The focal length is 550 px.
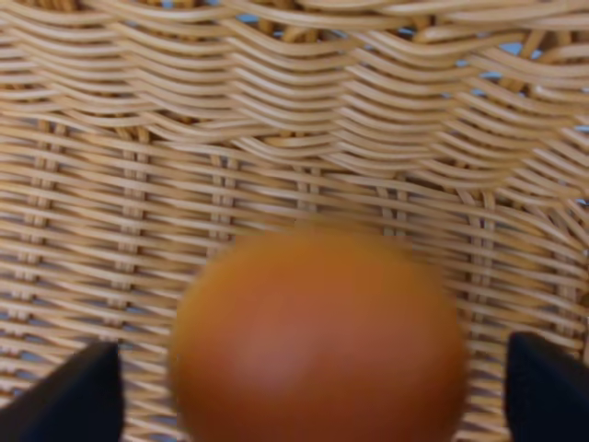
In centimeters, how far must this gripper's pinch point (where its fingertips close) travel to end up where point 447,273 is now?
5.5

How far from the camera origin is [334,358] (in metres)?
0.100

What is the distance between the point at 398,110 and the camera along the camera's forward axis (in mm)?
130

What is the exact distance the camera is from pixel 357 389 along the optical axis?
10.0 centimetres

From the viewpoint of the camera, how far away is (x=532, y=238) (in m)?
0.152

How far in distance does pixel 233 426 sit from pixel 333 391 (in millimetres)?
20

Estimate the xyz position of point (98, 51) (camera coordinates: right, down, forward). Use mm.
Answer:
(-45, -40, 128)

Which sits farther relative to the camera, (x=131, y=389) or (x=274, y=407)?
(x=131, y=389)

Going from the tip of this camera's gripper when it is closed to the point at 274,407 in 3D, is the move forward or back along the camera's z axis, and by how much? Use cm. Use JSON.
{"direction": "back", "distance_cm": 2.0}

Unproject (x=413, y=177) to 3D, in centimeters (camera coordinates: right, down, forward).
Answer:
(3.2, -1.3, 14.9)

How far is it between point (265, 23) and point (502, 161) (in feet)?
0.221

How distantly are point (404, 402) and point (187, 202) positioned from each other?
84 millimetres

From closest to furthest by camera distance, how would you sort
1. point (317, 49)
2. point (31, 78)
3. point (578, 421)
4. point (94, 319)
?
point (578, 421), point (317, 49), point (31, 78), point (94, 319)

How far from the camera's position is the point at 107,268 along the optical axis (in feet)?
0.525

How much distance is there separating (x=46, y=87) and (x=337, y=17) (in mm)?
79

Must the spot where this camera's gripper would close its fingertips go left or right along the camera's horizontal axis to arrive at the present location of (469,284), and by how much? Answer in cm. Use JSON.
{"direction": "right", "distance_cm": 4.4}

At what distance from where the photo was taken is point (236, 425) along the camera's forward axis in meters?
0.103

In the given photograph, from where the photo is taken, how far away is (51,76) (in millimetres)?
138

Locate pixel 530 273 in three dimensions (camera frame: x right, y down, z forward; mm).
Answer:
(65, 13, 154)

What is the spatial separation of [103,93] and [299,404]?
9.3 centimetres

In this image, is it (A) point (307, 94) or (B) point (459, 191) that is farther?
(B) point (459, 191)

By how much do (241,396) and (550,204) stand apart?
3.81 inches

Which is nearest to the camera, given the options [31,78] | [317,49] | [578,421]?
[578,421]

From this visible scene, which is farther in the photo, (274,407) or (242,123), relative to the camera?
(242,123)

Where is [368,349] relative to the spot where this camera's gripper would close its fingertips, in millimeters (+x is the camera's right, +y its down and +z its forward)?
(9, -8, -19)

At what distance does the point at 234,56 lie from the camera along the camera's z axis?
123 millimetres

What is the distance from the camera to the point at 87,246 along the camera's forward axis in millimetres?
159
